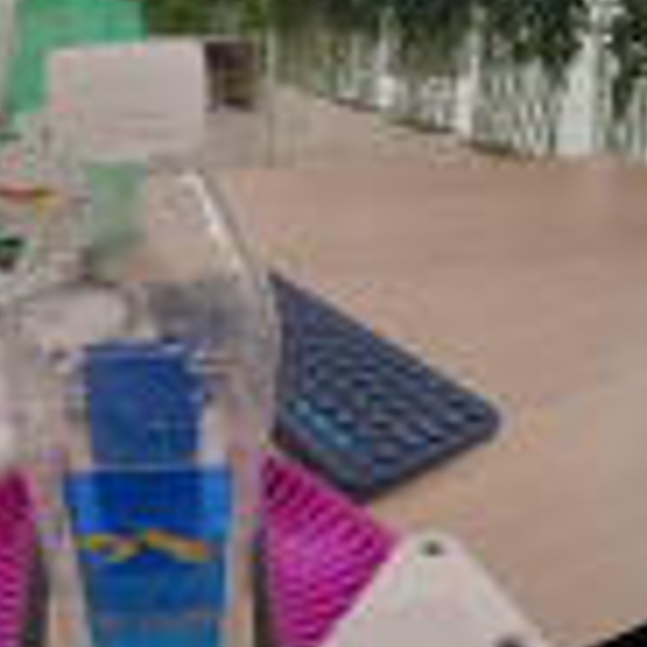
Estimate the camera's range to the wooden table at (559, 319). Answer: 50cm
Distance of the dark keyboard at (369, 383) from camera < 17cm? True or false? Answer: false
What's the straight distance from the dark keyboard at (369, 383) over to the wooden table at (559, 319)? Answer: 21cm
